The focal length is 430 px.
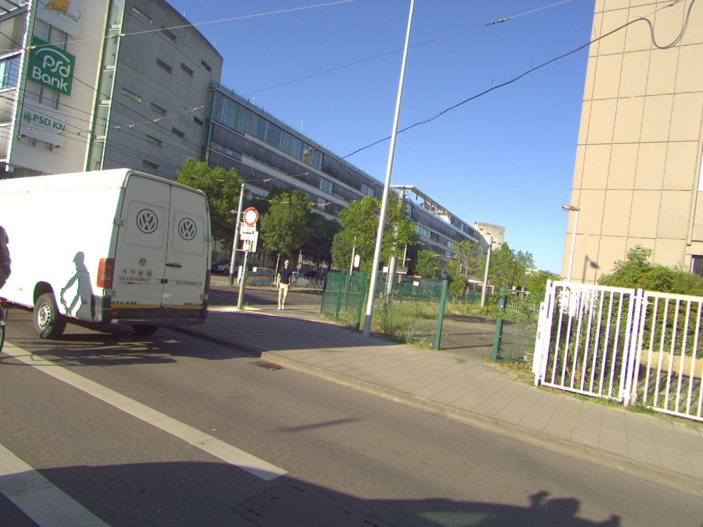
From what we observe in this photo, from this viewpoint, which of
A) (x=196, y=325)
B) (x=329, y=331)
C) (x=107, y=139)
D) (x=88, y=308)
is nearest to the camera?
(x=88, y=308)

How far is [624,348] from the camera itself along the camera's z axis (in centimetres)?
913

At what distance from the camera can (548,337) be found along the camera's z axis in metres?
8.17

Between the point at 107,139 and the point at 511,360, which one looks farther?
the point at 107,139

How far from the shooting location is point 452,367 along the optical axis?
29.2ft

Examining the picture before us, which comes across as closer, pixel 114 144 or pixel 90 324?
pixel 90 324

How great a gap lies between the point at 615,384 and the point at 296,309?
12278 mm

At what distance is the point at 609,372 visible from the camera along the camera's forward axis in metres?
8.93

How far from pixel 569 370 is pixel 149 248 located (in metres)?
7.95

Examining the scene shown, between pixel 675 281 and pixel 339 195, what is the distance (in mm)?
67316

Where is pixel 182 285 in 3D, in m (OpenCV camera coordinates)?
(-2.59, 0.32, 6.58)

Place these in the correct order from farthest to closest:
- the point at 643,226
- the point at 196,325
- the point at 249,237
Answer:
the point at 643,226, the point at 249,237, the point at 196,325

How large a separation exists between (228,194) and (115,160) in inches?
410

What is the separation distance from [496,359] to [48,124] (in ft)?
146

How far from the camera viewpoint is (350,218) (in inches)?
738

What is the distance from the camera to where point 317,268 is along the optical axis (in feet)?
247

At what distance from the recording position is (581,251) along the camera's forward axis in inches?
909

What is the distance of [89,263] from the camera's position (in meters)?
5.96

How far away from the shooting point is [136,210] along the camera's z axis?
19.4 ft

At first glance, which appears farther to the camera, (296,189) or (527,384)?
(296,189)

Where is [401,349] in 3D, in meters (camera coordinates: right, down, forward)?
(1.18, 1.97, 10.23)

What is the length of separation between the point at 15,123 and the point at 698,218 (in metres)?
49.1

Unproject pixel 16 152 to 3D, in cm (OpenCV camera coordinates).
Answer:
(-2922, -932, 3738)
